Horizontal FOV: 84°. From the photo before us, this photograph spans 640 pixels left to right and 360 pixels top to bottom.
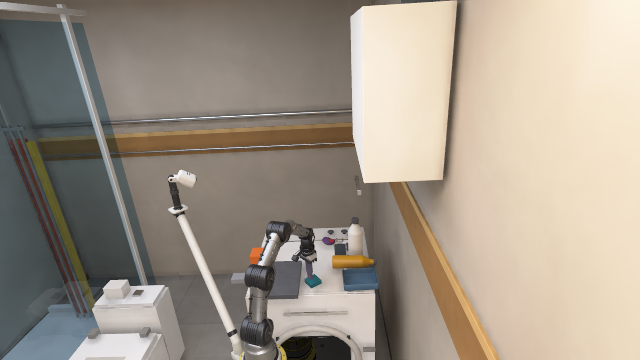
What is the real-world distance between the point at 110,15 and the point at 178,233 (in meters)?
1.71

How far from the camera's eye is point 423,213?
1.27 m

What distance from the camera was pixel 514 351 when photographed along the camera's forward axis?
25.21 inches

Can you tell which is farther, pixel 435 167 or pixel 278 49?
pixel 278 49

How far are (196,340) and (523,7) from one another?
267.6 cm

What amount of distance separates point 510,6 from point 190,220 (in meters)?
2.85

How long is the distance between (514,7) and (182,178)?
1.20m

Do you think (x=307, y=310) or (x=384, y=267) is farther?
(x=384, y=267)

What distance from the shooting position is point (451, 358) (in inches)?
39.52

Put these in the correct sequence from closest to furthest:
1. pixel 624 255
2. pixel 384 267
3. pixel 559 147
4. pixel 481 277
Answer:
pixel 624 255 → pixel 559 147 → pixel 481 277 → pixel 384 267

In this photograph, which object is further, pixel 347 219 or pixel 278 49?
pixel 347 219

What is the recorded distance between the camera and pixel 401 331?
5.982ft

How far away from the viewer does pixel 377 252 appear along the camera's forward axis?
2.78 meters

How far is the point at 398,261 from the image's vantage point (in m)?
1.82

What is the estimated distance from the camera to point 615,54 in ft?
1.26

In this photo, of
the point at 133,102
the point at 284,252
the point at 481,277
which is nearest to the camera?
the point at 481,277

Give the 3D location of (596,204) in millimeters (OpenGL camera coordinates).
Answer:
(330, -29, -423)

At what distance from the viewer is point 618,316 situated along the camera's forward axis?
397 millimetres

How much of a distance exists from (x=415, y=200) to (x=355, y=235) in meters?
0.48

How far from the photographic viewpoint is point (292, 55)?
8.143ft

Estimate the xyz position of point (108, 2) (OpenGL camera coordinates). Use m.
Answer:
(-1.423, 1.194, -2.382)

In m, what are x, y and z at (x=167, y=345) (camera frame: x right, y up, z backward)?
(-0.935, -1.015, -2.171)

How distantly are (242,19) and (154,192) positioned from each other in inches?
60.39
